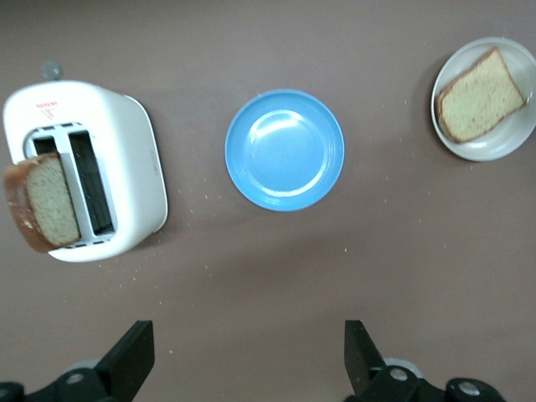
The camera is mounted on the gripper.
Relative to the toaster, is steering to the left a move away from or toward it?
Answer:
toward
Suppose the picture were reflected as in a mirror. Where would the gripper sit relative to the toaster, right or left?
Answer:
left
